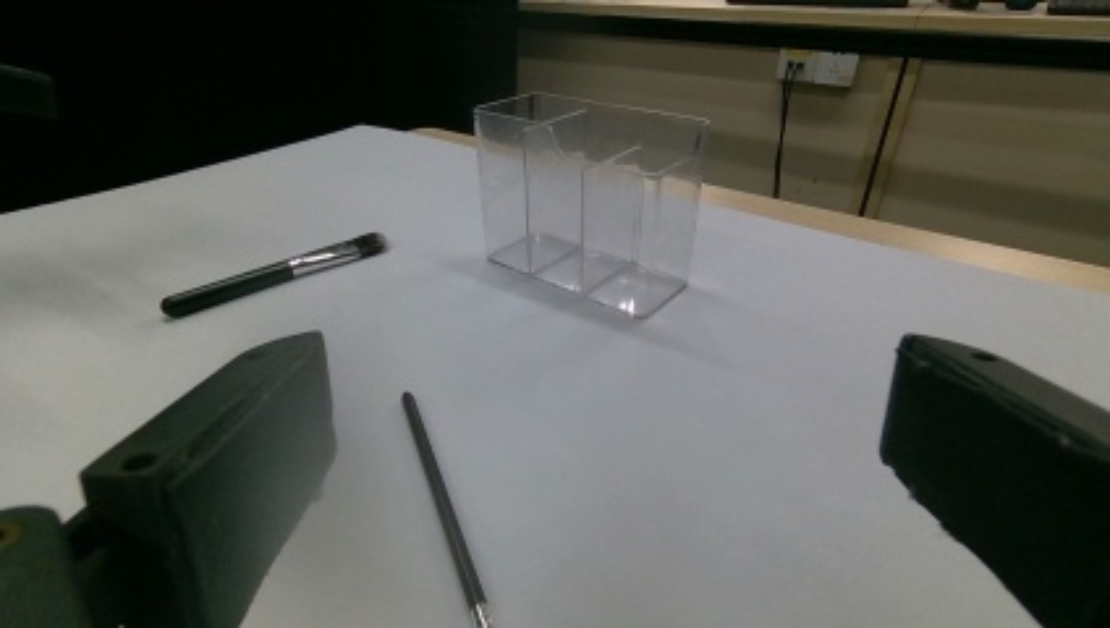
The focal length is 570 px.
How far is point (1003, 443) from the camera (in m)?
0.066
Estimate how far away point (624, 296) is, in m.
0.322
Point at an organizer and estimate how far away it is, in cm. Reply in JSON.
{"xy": [587, 163], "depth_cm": 29.6}
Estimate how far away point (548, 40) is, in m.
1.628
